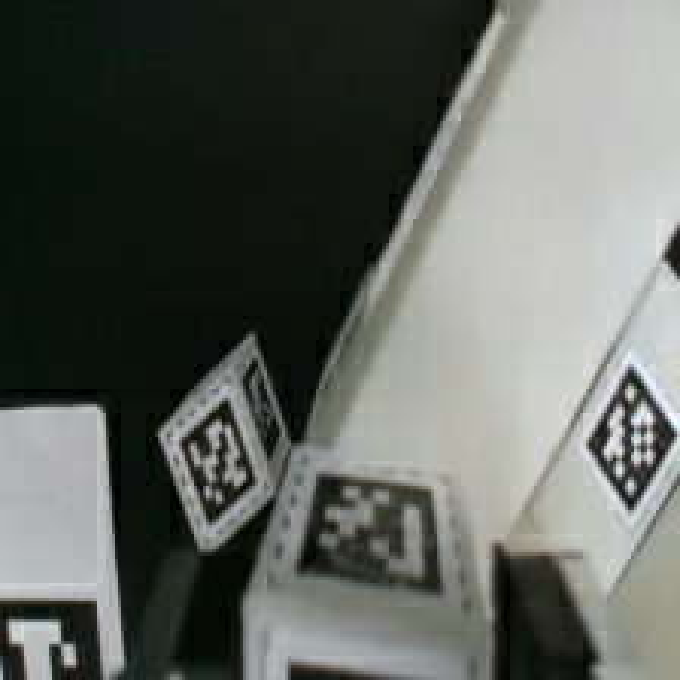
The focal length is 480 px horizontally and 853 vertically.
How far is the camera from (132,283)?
7.55 inches

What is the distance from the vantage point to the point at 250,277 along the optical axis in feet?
0.616

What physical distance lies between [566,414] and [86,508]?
194 millimetres

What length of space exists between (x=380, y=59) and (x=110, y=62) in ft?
0.334

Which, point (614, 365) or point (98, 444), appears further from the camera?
point (98, 444)

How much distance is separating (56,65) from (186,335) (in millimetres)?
75

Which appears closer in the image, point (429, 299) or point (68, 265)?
point (429, 299)

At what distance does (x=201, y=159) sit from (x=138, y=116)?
26mm

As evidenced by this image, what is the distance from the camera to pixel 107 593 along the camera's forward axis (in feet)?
0.683

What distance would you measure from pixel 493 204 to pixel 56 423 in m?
0.192

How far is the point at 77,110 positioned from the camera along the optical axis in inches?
7.29

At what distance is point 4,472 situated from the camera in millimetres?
205

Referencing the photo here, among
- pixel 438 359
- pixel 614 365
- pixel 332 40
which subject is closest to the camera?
pixel 438 359

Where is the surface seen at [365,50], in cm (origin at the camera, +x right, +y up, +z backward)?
(0.8, 5.8, -17.5)

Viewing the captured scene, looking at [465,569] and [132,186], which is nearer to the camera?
[465,569]

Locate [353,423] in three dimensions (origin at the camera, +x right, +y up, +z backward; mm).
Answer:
(2, -9, -84)

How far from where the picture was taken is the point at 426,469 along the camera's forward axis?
0.084 metres

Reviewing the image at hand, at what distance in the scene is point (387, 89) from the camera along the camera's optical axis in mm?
176

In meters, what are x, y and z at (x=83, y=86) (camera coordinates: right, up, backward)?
(-0.100, 0.053, -0.184)

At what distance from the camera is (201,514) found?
168 mm

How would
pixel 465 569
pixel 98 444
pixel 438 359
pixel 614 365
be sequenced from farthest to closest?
pixel 98 444, pixel 614 365, pixel 438 359, pixel 465 569

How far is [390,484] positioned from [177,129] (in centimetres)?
14.0

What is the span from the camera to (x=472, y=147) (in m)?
0.077
